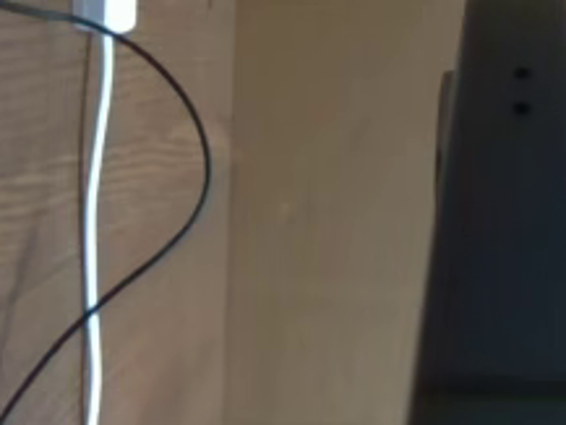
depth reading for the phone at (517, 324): 7.2 cm
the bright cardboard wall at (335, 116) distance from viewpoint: 104.6 cm
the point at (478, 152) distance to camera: 9.1 cm
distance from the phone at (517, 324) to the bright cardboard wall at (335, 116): 98.3 cm
